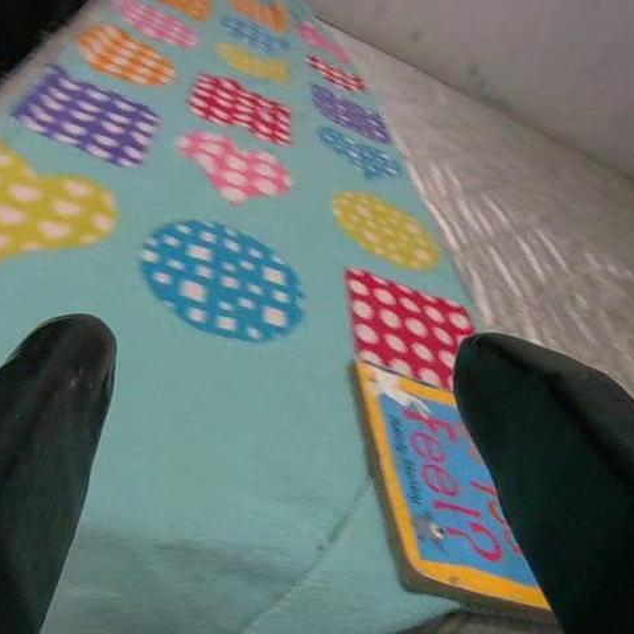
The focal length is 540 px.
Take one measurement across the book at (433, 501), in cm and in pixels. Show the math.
Actual size ≈ 17.0 cm
Endpoints: (372, 365), (482, 608)
Apparent size = √((482 − 372)² + (608 − 365)²) = 267 px
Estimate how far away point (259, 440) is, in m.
0.317
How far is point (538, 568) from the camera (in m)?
0.076
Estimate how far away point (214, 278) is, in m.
0.414
